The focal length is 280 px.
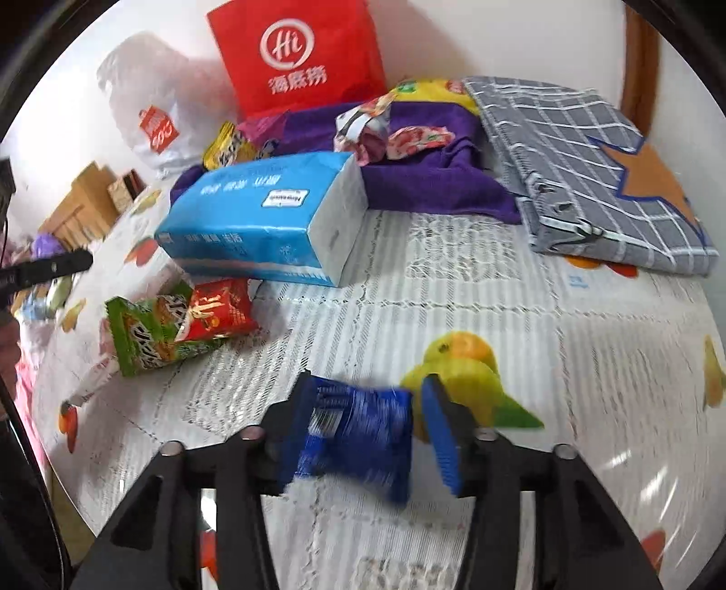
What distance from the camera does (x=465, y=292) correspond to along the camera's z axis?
0.162 meters

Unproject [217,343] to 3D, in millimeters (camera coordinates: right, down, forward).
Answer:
(-101, 23, 166)

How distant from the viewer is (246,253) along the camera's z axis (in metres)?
0.163

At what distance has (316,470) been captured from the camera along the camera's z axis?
4.41 inches

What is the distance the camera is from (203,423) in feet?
0.446

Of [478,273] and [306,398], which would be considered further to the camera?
[478,273]

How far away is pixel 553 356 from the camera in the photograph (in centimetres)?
13.0

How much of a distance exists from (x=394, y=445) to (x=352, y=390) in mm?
31

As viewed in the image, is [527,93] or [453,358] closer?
[453,358]

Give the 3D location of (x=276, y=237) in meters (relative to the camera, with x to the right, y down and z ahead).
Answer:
(-0.050, -0.039, 0.142)

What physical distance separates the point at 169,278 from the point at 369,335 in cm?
17.6

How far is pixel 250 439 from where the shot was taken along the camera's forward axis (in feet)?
0.232

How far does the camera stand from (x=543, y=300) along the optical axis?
0.150 meters

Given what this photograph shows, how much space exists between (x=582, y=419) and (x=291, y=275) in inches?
7.67

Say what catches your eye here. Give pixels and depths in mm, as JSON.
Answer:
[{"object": "grey checked folded cloth", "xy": [590, 168], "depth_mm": 191}, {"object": "blurred blue snack packet", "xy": [359, 431], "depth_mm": 113}]

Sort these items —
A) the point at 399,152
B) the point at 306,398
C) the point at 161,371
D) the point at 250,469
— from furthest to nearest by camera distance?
the point at 399,152, the point at 161,371, the point at 306,398, the point at 250,469

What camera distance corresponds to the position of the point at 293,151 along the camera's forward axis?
309 millimetres

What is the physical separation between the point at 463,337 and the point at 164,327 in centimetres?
18.4
